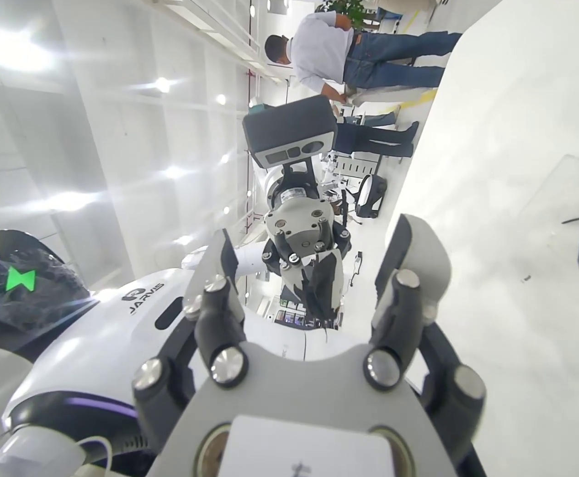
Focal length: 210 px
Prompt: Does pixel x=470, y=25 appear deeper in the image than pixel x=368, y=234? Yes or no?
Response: No.

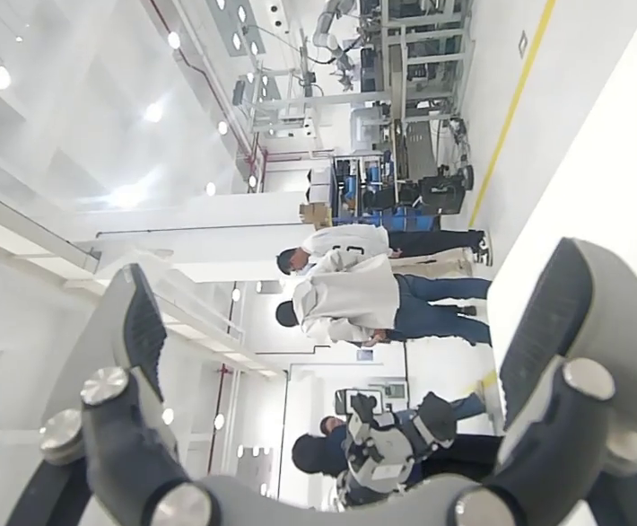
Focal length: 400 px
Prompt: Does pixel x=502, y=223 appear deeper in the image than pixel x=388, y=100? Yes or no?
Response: No.

